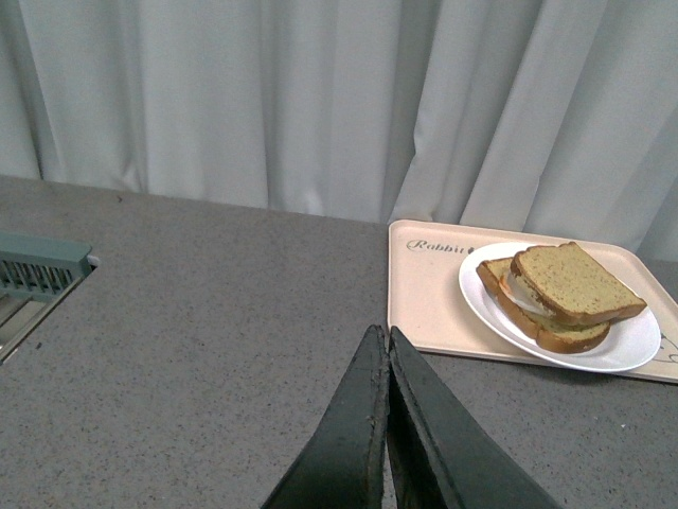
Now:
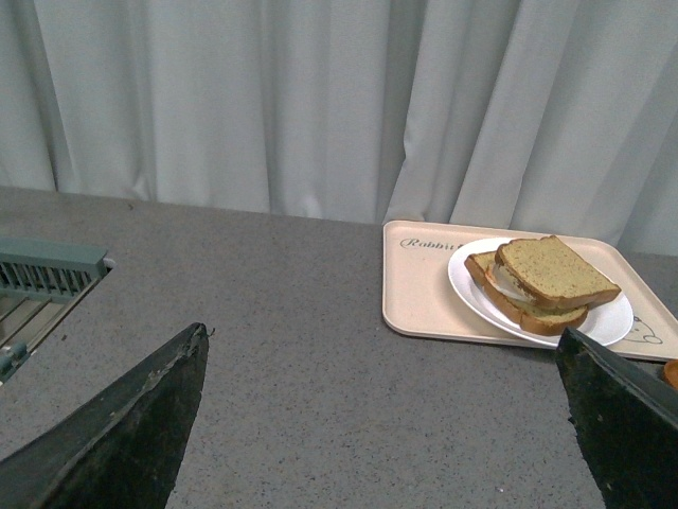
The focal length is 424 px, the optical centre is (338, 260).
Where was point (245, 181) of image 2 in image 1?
[242, 175]
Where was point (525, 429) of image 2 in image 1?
[544, 463]
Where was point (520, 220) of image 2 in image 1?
[535, 222]
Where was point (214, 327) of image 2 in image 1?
[204, 336]
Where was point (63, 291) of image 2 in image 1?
[44, 288]
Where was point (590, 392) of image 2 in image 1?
on the gripper
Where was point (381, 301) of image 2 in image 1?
[386, 310]
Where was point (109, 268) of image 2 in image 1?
[93, 267]
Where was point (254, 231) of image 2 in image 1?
[251, 229]
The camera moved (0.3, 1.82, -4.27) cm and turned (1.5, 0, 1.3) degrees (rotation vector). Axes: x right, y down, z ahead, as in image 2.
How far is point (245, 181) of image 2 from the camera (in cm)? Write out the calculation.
Match in image 1: (242, 175)
Lens distortion: small
With the camera's turn undone = (242, 175) rotated by (-1.5, 0, -1.3) degrees = (241, 189)
Shift in y = 189 - 181 = 8 px, too small to triangulate
Depth: about 70.6 cm
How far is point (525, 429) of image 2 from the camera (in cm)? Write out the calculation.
Match in image 1: (544, 463)
Lens distortion: small
With the camera's turn undone = (544, 463) rotated by (-1.5, 0, -1.3) degrees = (551, 472)
Shift in y = 472 - 429 = 43 px
Pixels from centre = 472 - 260 = 212 px
Depth = (focal length * move down - pixels from centre * move ahead) / shift = (424 * 1.82 - 212 * (-4.27)) / 43 = (771.68 - (-905.24)) / 43 = 1676.92 / 43 = 39.0 cm
